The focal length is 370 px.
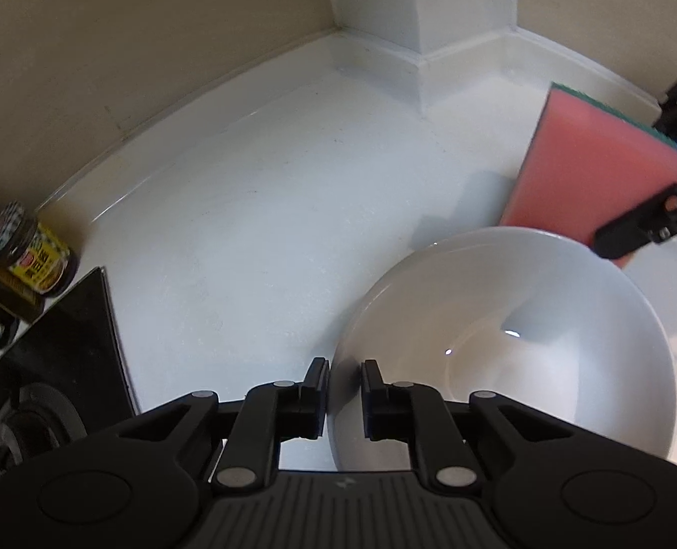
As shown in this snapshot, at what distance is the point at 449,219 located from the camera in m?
0.265

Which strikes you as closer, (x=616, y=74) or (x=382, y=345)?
(x=382, y=345)

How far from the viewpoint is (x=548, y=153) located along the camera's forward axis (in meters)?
0.136

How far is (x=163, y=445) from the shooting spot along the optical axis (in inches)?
2.60

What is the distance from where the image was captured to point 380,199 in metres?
0.288

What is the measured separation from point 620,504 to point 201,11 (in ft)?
1.446

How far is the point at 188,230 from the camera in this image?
1.033ft

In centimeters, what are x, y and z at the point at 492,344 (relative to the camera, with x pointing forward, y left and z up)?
(19.1, -8.6, -3.9)

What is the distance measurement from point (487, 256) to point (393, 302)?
53 millimetres

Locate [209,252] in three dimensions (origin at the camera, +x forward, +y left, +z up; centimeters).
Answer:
(29.5, 10.8, 1.9)

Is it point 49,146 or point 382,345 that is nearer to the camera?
point 382,345

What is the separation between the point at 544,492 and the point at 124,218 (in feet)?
1.356

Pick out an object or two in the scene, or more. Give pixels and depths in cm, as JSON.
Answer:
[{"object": "white bowl", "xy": [503, 350], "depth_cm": 18.8}, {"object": "white tabletop", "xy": [248, 235], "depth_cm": 29.5}, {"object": "pink sponge", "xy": [594, 175], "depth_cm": 12.5}]

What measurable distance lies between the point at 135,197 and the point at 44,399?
0.236m

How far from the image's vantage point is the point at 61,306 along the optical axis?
0.982 ft

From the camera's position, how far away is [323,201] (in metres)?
0.299

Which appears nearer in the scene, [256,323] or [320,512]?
[320,512]

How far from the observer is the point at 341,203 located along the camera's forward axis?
293 millimetres
